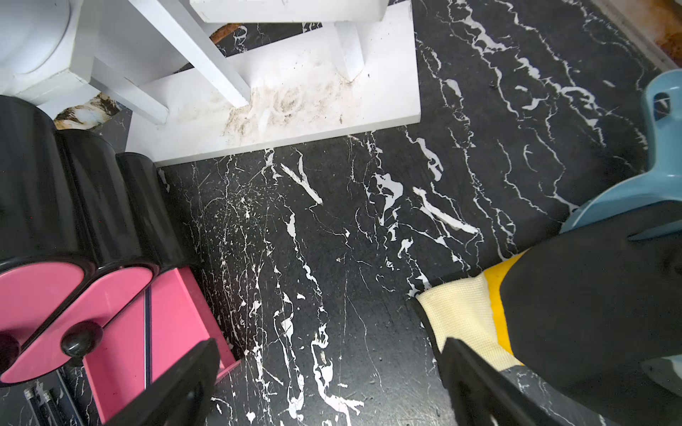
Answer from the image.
The camera sees the spot at (79,195) at a depth of twenty-three centimetres.
By my estimate, the yellow-and-cream cloth at (465,313) is twenty-one centimetres from the camera.
Seen from the camera, the spot at (417,348) lies at a depth of twenty-three centimetres.
Relative to the camera, the spot at (83,342) sits at a depth of twenty-three centimetres.
The spot at (104,318) appears at a camera distance of twenty-six centimetres.
Measured from the camera, the spot at (471,310) is twenty-one centimetres away.
As for the spot at (297,140) and the spot at (453,107), the farther away is the spot at (297,140).
